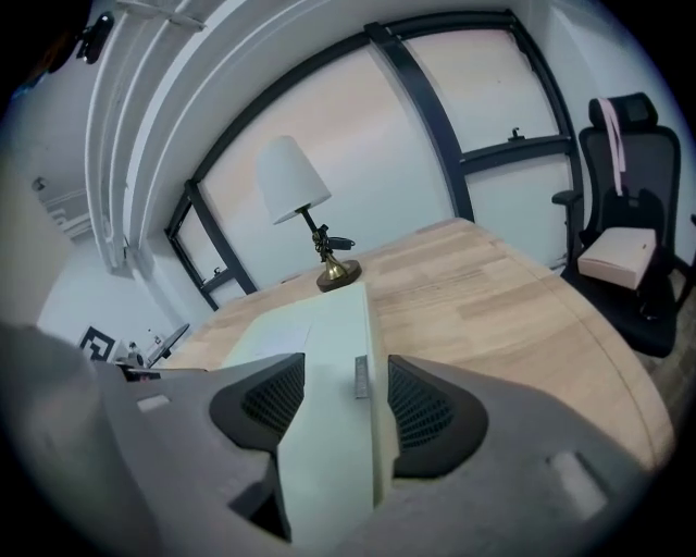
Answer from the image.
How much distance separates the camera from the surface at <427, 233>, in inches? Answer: 17.8
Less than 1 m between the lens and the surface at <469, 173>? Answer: Yes
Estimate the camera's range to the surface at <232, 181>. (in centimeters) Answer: 91.7
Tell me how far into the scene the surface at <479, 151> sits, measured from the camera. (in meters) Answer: 0.521
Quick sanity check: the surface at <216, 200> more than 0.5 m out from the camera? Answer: Yes
